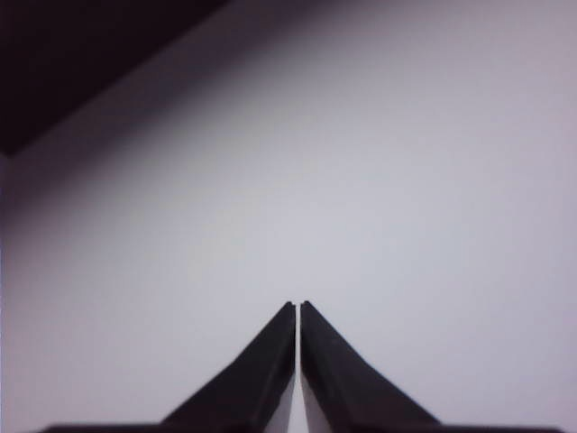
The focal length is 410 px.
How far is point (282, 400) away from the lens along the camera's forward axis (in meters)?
0.083

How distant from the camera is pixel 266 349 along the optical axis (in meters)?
0.091

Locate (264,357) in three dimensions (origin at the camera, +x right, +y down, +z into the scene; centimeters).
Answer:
(-0.7, 3.0, 8.7)

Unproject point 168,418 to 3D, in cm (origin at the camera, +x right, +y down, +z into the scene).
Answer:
(-2.1, 3.3, 6.6)

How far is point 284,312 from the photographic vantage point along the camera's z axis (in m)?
0.113

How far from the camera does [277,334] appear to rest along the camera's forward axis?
9.9 cm

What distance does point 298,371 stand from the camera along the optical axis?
0.343 ft

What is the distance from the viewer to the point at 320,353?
9.0cm

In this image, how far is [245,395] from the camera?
0.073 m

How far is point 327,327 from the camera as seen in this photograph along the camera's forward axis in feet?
0.343

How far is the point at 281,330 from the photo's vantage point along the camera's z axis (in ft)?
0.333
